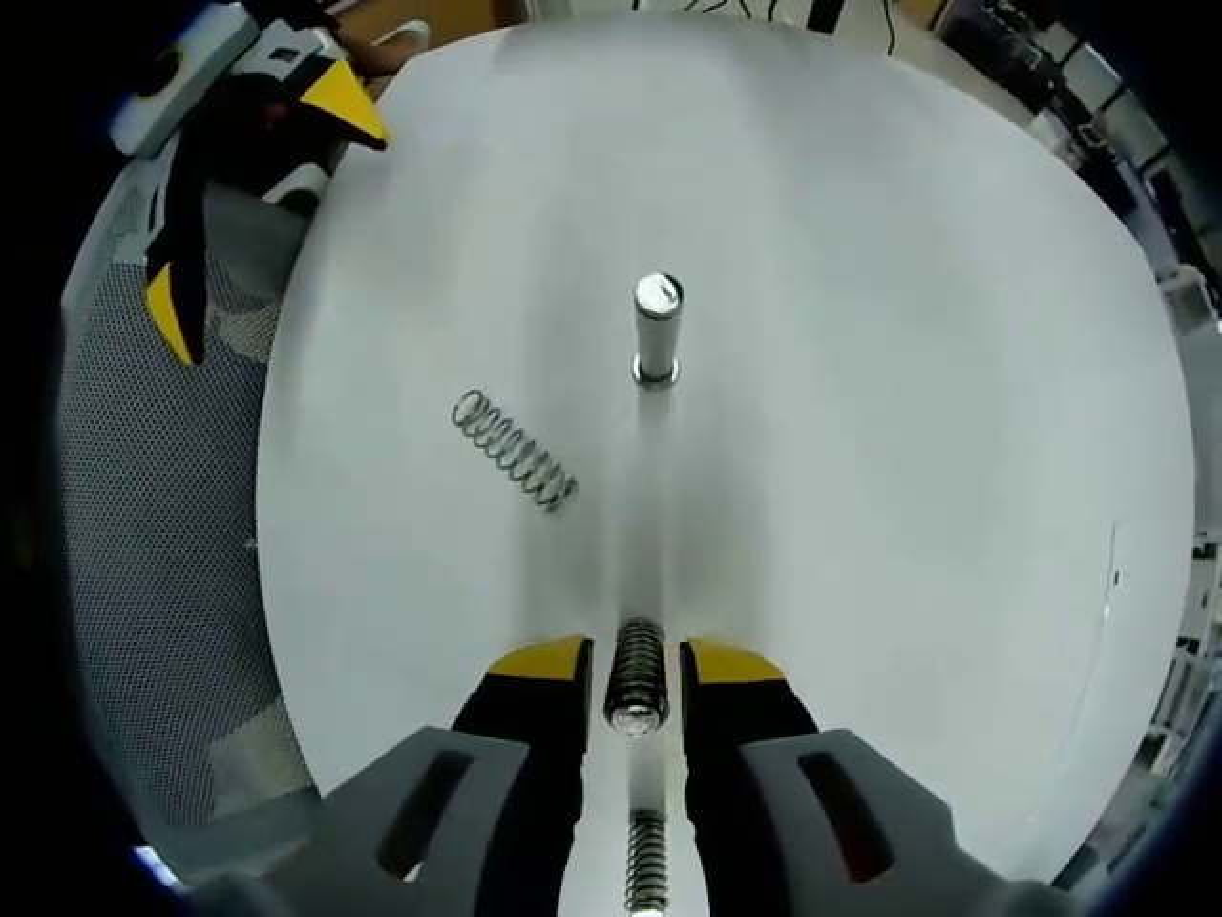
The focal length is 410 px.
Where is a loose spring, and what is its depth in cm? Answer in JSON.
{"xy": [512, 447], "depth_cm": 14.7}
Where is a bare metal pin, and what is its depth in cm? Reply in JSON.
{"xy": [655, 329], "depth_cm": 9.8}
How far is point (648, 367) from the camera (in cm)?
13.3
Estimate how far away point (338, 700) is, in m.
0.14
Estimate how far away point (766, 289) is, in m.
0.15
